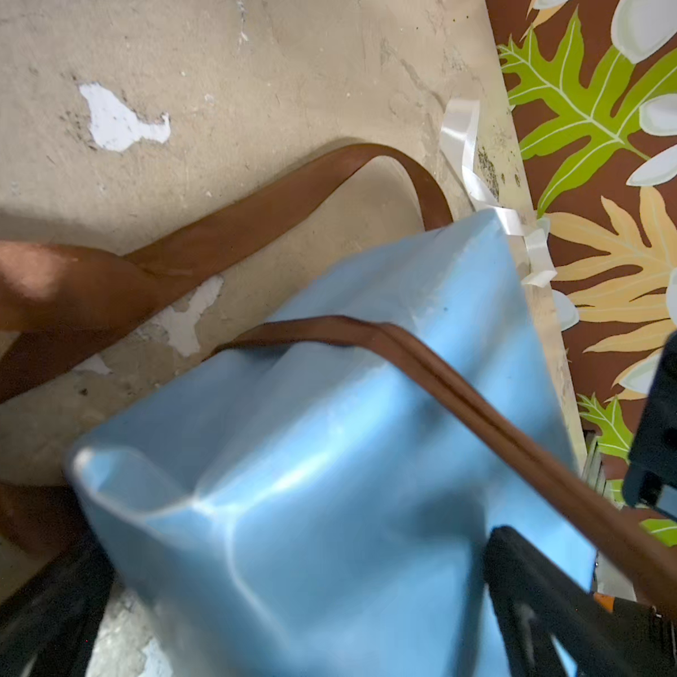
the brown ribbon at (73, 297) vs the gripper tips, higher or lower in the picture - higher
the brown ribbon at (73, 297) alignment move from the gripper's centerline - left by 63 millimeters, up by 50 millimeters
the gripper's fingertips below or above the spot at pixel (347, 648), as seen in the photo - above
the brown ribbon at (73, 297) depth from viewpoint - 103 millimeters
